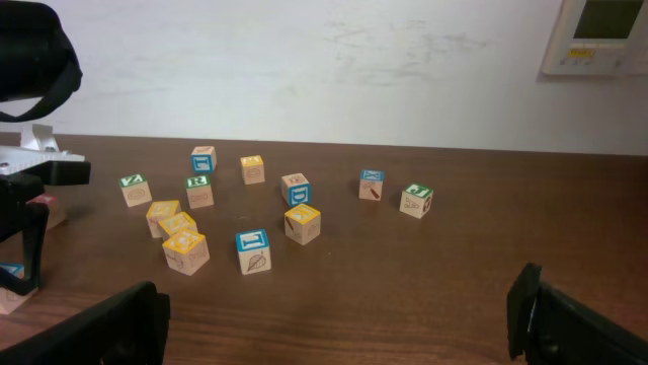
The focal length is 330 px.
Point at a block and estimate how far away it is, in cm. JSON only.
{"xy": [253, 242], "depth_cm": 32.8}
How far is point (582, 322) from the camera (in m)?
0.068
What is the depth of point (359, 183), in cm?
49.9
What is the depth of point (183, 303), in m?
0.301
